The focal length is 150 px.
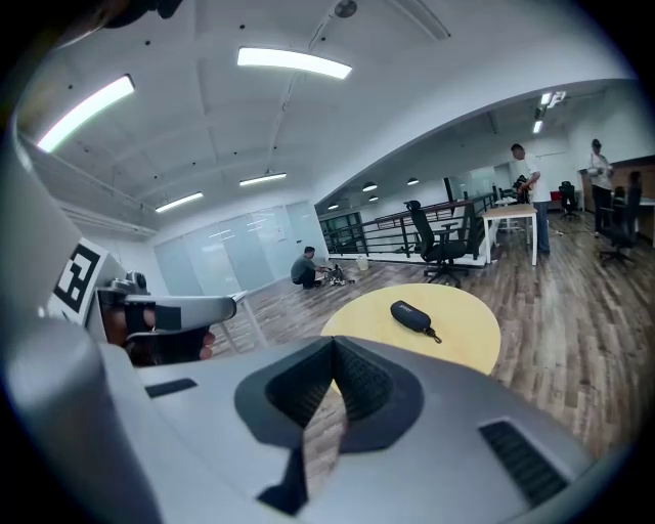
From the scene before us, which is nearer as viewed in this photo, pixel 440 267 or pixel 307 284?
pixel 440 267

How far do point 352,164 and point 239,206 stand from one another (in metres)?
3.492

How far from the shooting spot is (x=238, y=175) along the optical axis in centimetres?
403.2

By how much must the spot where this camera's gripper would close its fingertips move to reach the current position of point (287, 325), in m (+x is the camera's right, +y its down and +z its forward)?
(-0.626, 0.931, 1.996)

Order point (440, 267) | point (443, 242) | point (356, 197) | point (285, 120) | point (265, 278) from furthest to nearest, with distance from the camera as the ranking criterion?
point (356, 197), point (265, 278), point (285, 120), point (440, 267), point (443, 242)

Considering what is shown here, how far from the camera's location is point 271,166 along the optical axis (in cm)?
420.6

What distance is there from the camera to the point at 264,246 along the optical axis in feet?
14.999

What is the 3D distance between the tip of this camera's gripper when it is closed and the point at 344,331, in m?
0.485

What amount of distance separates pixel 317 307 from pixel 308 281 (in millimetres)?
953

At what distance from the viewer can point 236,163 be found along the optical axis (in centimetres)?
352.3

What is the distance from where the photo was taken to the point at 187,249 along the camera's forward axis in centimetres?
356.8

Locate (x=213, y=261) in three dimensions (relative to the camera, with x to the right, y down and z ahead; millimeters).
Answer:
(-3446, 91, 3920)

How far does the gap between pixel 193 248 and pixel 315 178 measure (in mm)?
4421

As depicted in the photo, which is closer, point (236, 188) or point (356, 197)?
point (236, 188)

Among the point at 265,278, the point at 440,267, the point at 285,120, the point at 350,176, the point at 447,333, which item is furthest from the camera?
the point at 265,278

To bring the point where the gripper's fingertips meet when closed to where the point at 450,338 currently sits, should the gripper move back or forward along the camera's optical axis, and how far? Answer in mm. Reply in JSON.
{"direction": "forward", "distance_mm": 236}

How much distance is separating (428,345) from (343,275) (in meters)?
3.107

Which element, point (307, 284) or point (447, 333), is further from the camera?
point (307, 284)

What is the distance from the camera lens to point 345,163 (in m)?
3.534

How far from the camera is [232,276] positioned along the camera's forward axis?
4166 mm

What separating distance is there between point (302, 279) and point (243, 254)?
2359 millimetres

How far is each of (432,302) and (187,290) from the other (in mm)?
5515

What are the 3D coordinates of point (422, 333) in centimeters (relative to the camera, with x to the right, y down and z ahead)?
(27.7, 22.6, 40.2)

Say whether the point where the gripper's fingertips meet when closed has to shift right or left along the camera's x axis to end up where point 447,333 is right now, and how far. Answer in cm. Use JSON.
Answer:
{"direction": "right", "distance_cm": 35.1}

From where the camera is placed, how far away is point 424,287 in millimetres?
636

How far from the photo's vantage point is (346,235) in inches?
200.63

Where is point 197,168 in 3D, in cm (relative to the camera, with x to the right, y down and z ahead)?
(-352.1, -237.7, 297.6)
